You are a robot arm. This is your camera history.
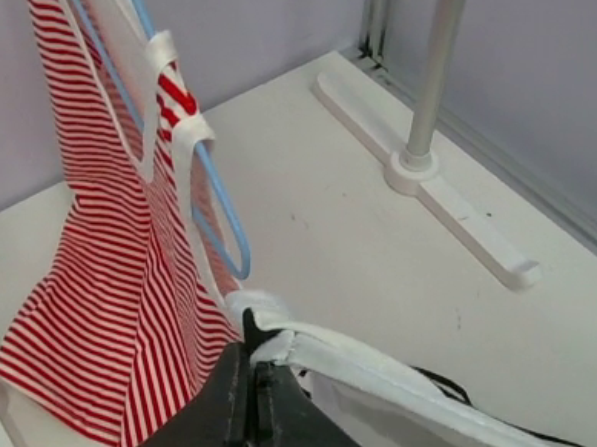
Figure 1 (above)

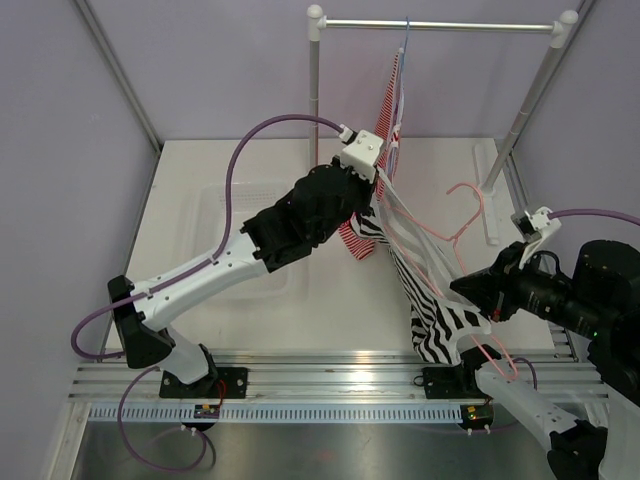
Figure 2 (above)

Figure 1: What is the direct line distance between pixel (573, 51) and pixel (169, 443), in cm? 68.5
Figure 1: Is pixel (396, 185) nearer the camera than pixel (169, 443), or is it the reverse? pixel (169, 443)
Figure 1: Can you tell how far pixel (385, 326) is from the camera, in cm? 58.0
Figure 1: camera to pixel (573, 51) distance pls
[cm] 66.0
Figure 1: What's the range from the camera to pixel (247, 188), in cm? 68.9
